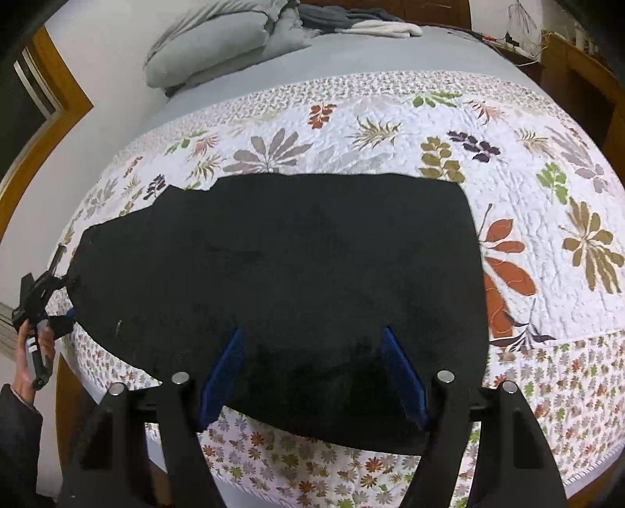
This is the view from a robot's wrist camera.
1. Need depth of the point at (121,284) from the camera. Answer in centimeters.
approximately 28.5 cm
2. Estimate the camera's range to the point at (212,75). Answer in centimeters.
approximately 78.7 cm
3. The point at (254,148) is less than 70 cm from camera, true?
yes
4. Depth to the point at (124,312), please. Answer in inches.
approximately 10.2 in
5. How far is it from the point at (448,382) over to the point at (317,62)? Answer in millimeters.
approximately 891 mm
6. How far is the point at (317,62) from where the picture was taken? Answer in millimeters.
approximately 586 mm
